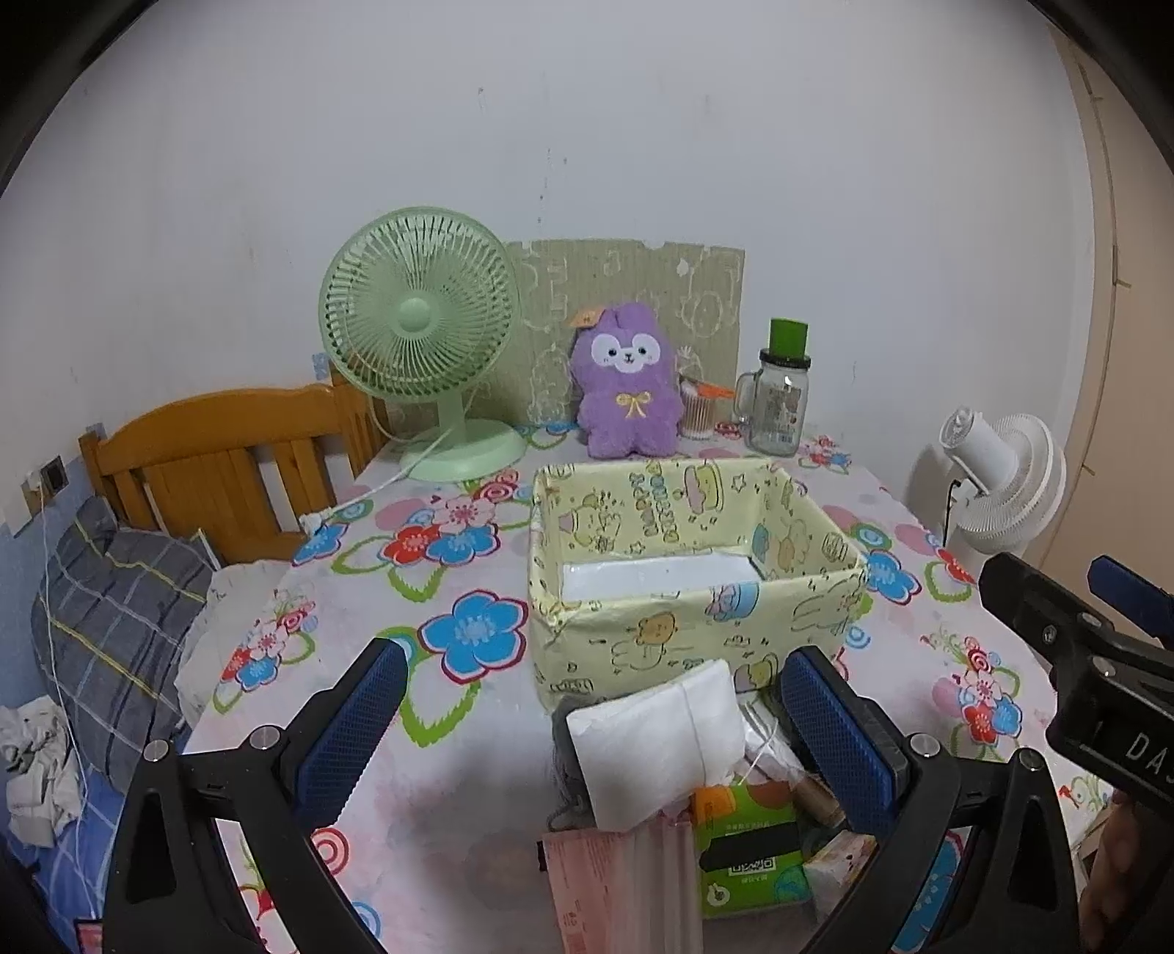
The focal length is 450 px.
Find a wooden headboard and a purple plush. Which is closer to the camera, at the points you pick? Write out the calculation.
Wooden headboard: at (221, 456), depth ~ 63.5 cm
Purple plush: at (628, 382), depth ~ 55.1 cm
Comparison: 55.1 < 63.5
Closer to the camera: purple plush
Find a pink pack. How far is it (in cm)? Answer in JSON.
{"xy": [617, 896], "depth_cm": 15.6}
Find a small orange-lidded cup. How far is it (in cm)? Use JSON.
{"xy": [701, 412], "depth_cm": 61.5}
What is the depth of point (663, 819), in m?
0.186
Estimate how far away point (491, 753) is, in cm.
23.8
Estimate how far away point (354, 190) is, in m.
0.473
